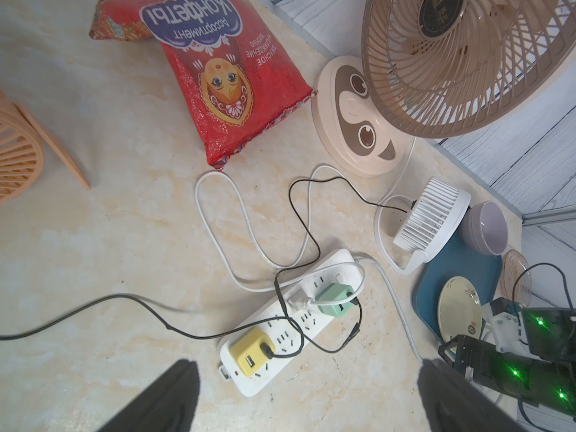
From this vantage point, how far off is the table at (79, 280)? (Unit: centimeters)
26.1
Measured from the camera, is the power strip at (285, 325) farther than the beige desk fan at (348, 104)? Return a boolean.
false
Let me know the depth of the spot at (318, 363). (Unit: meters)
0.359
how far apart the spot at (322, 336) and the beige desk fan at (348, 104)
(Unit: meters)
0.370
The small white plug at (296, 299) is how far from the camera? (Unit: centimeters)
33.5
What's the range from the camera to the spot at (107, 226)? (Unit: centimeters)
27.8
